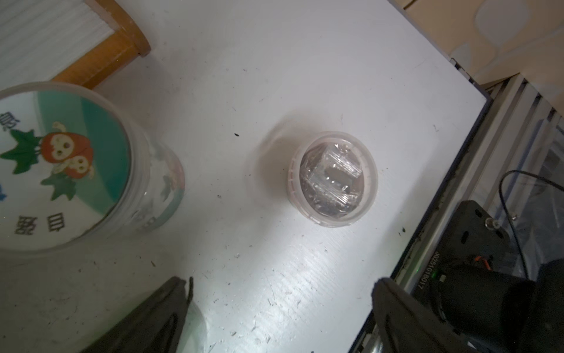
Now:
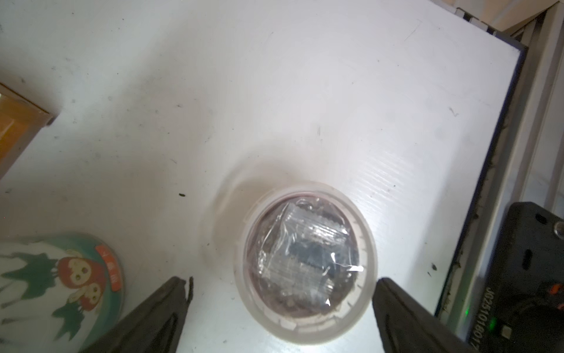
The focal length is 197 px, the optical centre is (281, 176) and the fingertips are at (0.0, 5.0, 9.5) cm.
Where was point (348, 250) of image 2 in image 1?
[358, 182]
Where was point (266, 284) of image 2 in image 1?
[307, 188]
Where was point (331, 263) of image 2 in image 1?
[348, 185]
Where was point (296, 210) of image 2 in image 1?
[332, 149]
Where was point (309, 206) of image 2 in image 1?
[340, 149]
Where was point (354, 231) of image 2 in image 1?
[364, 173]
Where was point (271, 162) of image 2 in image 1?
[303, 129]
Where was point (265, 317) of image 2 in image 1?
[302, 210]
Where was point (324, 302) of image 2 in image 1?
[340, 209]
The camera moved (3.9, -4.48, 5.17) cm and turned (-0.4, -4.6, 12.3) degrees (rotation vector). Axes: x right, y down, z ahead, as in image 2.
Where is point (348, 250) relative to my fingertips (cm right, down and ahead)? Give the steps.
Match in image 1: (358, 182)
Lens distortion: small
With the camera's turn undone = (358, 182) rotated by (0.4, 4.6, -12.3) degrees = (376, 162)
Disparity in y = 162 - 250 = -88 px
Pixels from centre = 162 - 176 = -14 px
Depth = (focal length * move down - pixels from centre * move ahead) / disparity = (197 * (-4.48) - (-14) * 5.17) / (-88) = (-882.56 - (-72.38)) / (-88) = -810.18 / (-88) = 9.2 cm
Right of the camera ≈ 3.1 cm
Down from the camera ≈ 3.2 cm
From the fingertips = (right, down, depth) - fingertips = (3.1, 3.2, 9.2) - (0.0, 5.0, 9.5) = (3.1, -1.8, -0.3) cm
Is that point where the fingertips would close? maybe
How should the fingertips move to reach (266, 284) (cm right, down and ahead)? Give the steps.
Match in image 1: (307, 188)
Lens distortion: small
With the camera's turn undone = (307, 188) rotated by (0.4, 4.6, -12.3) degrees = (325, 179)
Disparity in y = 179 - 284 = -105 px
Pixels from centre = 179 - 176 = 3 px
Depth = (focal length * move down - pixels from centre * move ahead) / disparity = (197 * (-4.48) - 3 * 5.17) / (-105) = (-882.56 - 15.51) / (-105) = -898.07 / (-105) = 8.6 cm
Right of the camera ≈ -0.7 cm
Down from the camera ≈ 4.4 cm
From the fingertips = (right, down, depth) - fingertips = (-0.7, 4.4, 8.6) - (0.0, 5.0, 9.5) = (-0.7, -0.6, -0.9) cm
Is that point where the fingertips would close? maybe
